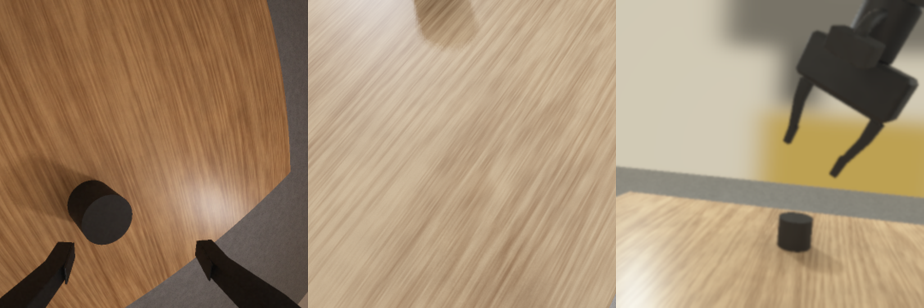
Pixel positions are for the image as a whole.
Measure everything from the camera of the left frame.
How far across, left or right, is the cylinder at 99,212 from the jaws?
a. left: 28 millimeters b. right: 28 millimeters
a
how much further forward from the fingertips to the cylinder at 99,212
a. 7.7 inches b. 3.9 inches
b
